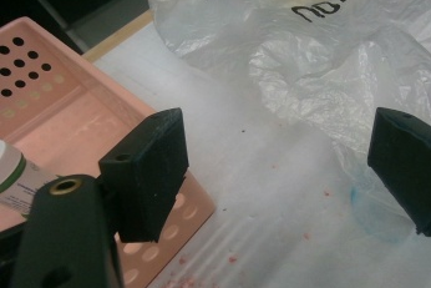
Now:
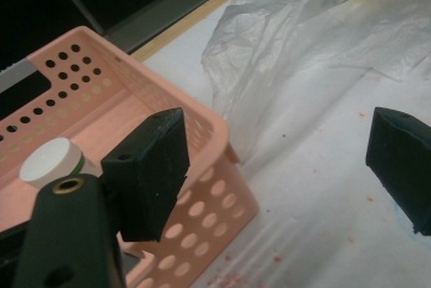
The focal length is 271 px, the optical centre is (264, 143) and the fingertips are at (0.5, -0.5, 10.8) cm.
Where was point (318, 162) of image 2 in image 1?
[276, 158]
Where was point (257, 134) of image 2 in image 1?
[215, 130]
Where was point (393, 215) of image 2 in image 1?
[349, 209]
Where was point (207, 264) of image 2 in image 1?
[160, 269]
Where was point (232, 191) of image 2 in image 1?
[184, 191]
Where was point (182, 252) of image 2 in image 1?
[128, 258]
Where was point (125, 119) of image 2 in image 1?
[82, 118]
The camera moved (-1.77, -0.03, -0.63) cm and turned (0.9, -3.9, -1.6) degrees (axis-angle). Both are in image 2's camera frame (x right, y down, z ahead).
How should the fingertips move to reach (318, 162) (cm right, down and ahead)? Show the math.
Same point in image 1: (276, 158)
Lens distortion: small
Without the rotation = (276, 158) rotated by (-0.9, 3.9, 1.6) degrees = (294, 163)
Parallax in x = 294 − 318 = -24 px
Pixels from centre = 294 − 264 = 30 px
Depth = (focal length × move right − pixels from centre × move ahead) ÷ parallax = (271 × (-1.77) − 30 × (-0.63)) ÷ (-24) = (-479.67 − (-18.9)) ÷ (-24) = -460.77 ÷ (-24) = 19.2 cm
Right of the camera = (x − centre x) × depth ÷ focal length = (318 − 264) × 19.2 ÷ 271 = 3.8 cm
Down from the camera = (y − centre y) × depth ÷ focal length = (162 − 143) × 19.2 ÷ 271 = 1.3 cm
Offset = (right, down, depth) − fingertips = (3.8, 1.3, 19.2) − (0.5, -0.5, 10.8) = (3.3, 1.8, 8.4) cm
Between the fingers? no
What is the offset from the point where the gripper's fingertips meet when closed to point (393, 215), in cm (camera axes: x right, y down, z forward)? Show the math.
Same point in image 1: (349, 209)
Lens distortion: small
Without the rotation = (349, 209) rotated by (-0.9, 3.9, 1.6) degrees = (368, 218)
Parallax in x = 368 − 393 = -25 px
Pixels from centre = 368 − 264 = 104 px
Depth = (focal length × move right − pixels from centre × move ahead) ÷ parallax = (271 × (-1.77) − 104 × (-0.63)) ÷ (-25) = (-479.67 − (-65.52)) ÷ (-25) = -414.15 ÷ (-25) = 16.6 cm
Right of the camera = (x − centre x) × depth ÷ focal length = (393 − 264) × 16.6 ÷ 271 = 7.9 cm
Down from the camera = (y − centre y) × depth ÷ focal length = (215 − 143) × 16.6 ÷ 271 = 4.4 cm
Offset = (right, down, depth) − fingertips = (7.9, 4.4, 16.6) − (0.5, -0.5, 10.8) = (7.4, 4.9, 5.8) cm
Between the fingers? no
